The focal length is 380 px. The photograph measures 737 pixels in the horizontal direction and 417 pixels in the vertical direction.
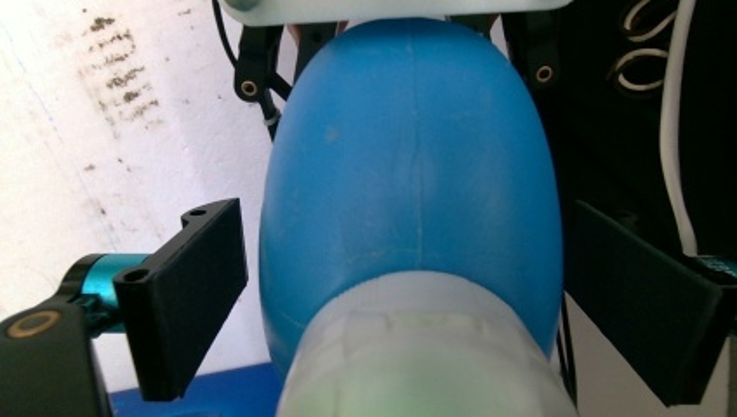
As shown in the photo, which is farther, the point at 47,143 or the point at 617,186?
the point at 617,186

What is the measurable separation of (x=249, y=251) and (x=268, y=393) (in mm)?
100

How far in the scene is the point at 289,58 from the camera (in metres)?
0.234

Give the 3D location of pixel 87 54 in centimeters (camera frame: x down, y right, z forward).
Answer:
(-9.8, -17.9, 23.8)

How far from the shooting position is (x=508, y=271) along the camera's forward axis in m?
0.082

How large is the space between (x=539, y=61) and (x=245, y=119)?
18.2 cm

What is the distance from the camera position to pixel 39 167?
259 mm

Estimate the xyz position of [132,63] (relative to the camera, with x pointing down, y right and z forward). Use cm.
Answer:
(-9.2, -15.0, 23.8)

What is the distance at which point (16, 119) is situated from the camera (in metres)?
0.251

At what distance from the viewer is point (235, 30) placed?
0.231 m

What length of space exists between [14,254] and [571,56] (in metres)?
0.472

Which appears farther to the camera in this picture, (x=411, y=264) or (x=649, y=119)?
(x=649, y=119)

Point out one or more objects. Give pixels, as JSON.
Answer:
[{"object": "bottle", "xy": [409, 193]}]

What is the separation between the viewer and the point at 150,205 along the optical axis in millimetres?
263

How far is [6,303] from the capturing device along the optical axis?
0.290 meters

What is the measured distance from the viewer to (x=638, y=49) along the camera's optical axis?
12.38 inches

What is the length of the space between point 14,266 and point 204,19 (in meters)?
0.235

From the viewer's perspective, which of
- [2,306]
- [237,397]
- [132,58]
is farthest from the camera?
[2,306]
